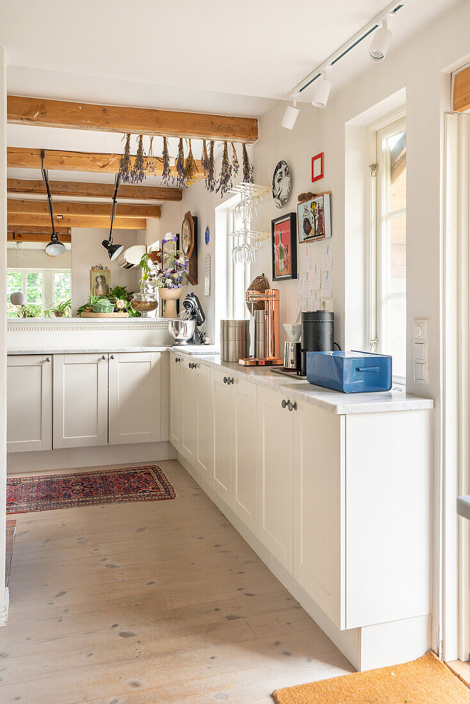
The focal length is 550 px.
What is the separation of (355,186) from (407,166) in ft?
1.64

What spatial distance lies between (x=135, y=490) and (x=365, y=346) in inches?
77.9

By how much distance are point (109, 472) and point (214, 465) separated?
131cm

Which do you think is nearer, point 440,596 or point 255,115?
point 440,596

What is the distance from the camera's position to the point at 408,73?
2.08 m

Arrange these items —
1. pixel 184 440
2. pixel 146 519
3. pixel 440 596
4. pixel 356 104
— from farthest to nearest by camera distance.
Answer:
pixel 184 440, pixel 146 519, pixel 356 104, pixel 440 596

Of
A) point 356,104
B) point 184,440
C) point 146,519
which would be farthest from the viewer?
point 184,440

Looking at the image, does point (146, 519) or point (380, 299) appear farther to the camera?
point (146, 519)

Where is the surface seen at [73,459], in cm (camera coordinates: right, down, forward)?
(-127, 85, 430)

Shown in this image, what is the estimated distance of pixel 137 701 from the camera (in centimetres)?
169

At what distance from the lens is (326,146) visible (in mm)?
2727

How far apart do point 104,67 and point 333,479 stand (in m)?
2.02

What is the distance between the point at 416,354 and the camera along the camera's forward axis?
2043 mm

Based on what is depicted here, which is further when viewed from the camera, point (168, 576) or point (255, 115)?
point (255, 115)

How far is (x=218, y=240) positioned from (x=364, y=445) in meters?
3.12

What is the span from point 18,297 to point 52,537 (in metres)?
6.33

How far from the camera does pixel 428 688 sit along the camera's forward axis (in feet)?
5.74

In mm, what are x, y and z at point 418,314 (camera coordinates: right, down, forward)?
(680, -139, 2035)

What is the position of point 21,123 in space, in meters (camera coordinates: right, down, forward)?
(-1.29, -1.38, 3.31)

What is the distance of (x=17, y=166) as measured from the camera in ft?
15.2

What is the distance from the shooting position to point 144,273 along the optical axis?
5.09 metres

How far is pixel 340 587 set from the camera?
5.82 ft

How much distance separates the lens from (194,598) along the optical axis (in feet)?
7.60
